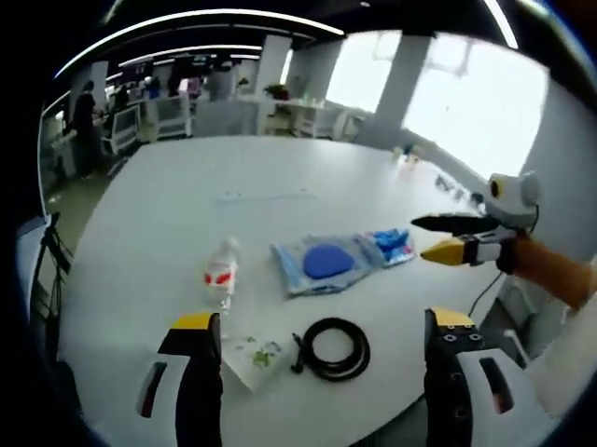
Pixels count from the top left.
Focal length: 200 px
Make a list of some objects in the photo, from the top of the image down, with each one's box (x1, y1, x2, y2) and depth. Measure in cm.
1. white office chair: [151, 93, 191, 139], 151.6 cm
2. white office chair: [295, 107, 343, 140], 256.6 cm
3. white office chair: [339, 111, 366, 142], 272.9 cm
4. blue wipes package: [271, 229, 415, 296], 37.6 cm
5. clear plastic bottle: [203, 237, 239, 338], 26.0 cm
6. coiled black cable: [291, 318, 370, 382], 24.4 cm
7. white green packet: [222, 333, 298, 392], 18.5 cm

